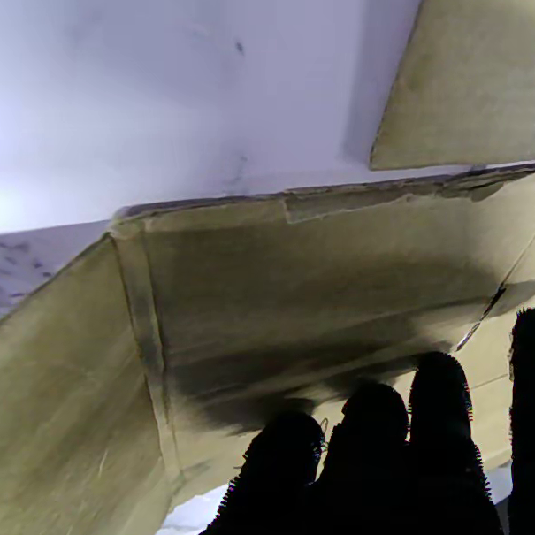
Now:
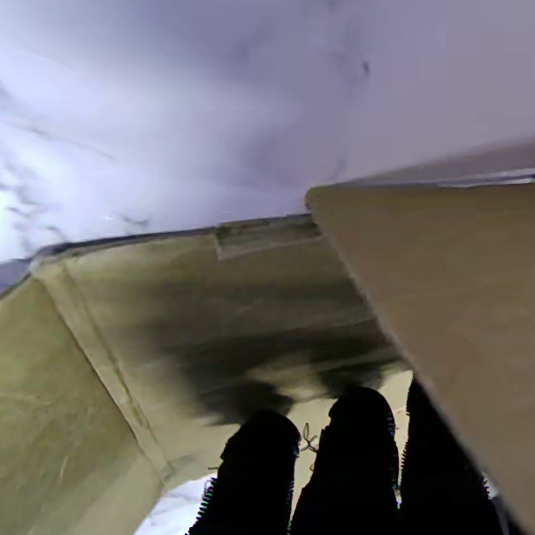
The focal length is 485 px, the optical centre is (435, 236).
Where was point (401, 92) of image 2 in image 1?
[291, 76]
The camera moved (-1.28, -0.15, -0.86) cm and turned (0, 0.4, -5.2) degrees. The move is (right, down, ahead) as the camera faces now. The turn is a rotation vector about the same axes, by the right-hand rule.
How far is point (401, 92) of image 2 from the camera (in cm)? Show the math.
In image 1: (291, 76)
Lens distortion: small
Corrected for the turn = (291, 76) rotated by (0, -0.4, 5.2) degrees = (302, 63)
Shift in x = 302 - 401 = -99 px
Pixels from centre = 302 - 435 = -133 px
Depth = (focal length * move right - pixels from centre * move ahead) / shift = (485 * (-1.28) - (-133) * (-0.86)) / (-99) = (-620.8 - 114.38) / (-99) = -735.18 / (-99) = 7.4 cm
